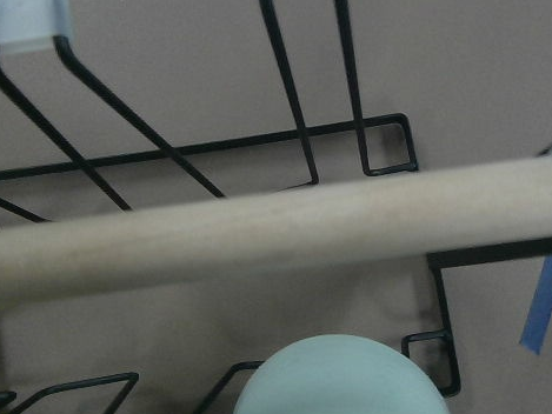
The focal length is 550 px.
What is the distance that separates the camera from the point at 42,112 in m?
0.287

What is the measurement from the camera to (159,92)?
0.285 meters

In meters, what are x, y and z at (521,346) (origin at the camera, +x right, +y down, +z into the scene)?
(0.115, 0.065, 0.252)

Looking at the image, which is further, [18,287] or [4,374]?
[4,374]

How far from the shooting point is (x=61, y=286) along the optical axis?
94 mm

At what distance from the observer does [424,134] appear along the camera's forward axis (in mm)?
269

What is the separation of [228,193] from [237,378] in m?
0.088

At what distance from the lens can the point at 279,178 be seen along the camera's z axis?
0.893ft

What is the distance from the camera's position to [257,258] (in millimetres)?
92

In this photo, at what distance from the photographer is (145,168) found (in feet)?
0.914

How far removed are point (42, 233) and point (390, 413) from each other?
0.088 metres

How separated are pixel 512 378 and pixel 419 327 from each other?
48mm

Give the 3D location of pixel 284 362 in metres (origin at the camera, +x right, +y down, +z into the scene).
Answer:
(0.003, 0.048, 0.171)

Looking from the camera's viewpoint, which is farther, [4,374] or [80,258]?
[4,374]

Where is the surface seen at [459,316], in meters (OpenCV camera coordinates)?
(0.087, 0.052, 0.256)

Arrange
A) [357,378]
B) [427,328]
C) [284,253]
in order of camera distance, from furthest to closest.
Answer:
1. [427,328]
2. [357,378]
3. [284,253]

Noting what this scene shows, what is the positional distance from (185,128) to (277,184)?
5.6cm

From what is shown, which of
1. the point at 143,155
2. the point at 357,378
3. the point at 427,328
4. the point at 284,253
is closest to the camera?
the point at 284,253

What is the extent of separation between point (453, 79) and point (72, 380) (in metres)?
0.237

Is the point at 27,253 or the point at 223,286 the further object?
the point at 223,286

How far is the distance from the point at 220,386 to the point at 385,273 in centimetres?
9.4

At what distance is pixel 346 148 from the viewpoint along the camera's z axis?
27.2 cm

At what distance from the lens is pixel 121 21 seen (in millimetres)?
292
